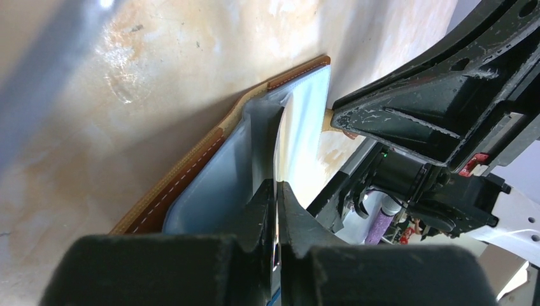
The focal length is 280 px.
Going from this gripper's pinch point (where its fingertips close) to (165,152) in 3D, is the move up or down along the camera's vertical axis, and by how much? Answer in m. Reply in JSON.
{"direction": "up", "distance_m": 0.019}

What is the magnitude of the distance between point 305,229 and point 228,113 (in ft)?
0.211

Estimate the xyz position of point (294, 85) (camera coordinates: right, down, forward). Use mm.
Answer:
(10, -35, 143)

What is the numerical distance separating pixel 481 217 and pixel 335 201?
16.5cm

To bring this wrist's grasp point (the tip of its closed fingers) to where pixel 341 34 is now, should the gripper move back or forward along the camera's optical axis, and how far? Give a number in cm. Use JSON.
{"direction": "forward", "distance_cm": 2.6}

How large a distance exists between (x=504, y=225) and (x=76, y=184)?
15.62 inches

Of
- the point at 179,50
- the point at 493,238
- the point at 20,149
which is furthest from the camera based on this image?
the point at 493,238

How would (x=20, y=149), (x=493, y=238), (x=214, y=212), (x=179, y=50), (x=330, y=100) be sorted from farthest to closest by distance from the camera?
1. (x=493, y=238)
2. (x=330, y=100)
3. (x=214, y=212)
4. (x=179, y=50)
5. (x=20, y=149)

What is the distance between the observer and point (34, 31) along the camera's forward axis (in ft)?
0.198

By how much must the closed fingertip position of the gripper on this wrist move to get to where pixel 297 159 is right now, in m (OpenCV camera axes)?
(0.015, -0.015, 0.035)

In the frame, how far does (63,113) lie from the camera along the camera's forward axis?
0.071 m

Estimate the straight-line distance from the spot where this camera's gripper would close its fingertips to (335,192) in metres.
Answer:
0.204

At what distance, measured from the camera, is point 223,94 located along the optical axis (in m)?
0.115

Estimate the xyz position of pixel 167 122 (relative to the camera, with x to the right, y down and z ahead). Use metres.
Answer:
(-0.039, -0.011, 0.099)

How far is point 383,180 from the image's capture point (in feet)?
1.278

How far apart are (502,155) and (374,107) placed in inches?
3.01

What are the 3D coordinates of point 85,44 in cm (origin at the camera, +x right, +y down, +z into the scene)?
(-4.8, -2.7, 6.9)

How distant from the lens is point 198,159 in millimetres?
115

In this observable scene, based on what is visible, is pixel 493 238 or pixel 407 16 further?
pixel 493 238

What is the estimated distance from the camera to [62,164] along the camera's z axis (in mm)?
76

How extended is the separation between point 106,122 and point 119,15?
30 mm

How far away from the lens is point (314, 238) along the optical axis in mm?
76

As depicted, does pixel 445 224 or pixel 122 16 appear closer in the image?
pixel 122 16

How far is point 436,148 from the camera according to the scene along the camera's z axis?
182 millimetres

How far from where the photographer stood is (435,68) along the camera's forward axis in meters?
0.157

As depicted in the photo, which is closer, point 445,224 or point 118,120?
point 118,120

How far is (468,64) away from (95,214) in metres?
0.182
